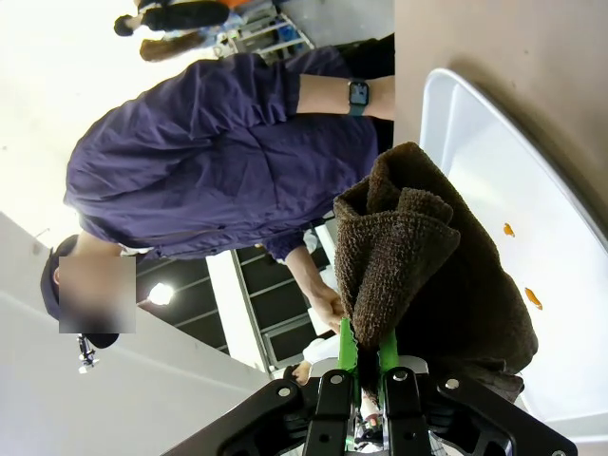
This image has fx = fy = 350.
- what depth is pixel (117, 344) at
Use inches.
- 93 inches.
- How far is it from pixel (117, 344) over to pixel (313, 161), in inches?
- 97 inches.
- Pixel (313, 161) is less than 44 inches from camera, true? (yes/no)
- Yes.
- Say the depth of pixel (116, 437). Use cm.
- 184 centimeters.
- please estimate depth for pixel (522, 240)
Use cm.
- 28 centimeters.
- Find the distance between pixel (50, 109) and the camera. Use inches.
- 115 inches.
